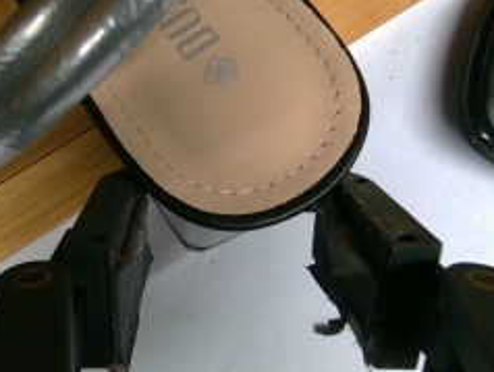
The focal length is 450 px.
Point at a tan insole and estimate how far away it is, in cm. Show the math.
Pixel: (229, 100)
Endpoints: (159, 186), (316, 19)
Apparent span = √((316 - 159)² + (186 - 19)²) = 229 px
Real span ≈ 4.9 cm
Depth = focal length × real span / apparent span = 450 × 4.9 / 229 = 9.6 cm
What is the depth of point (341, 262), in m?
0.08
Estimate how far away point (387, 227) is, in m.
0.08
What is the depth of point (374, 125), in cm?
16.0
